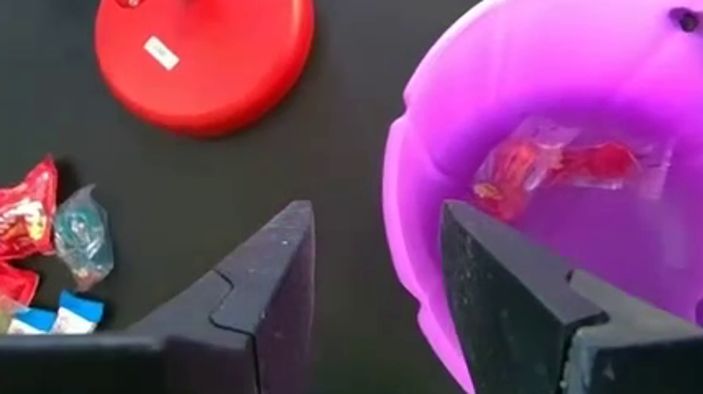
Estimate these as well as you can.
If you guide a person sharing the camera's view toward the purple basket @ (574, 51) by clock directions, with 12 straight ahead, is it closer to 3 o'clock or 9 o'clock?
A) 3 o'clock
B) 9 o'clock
A) 3 o'clock
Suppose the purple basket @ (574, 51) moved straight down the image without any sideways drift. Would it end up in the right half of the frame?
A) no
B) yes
B) yes
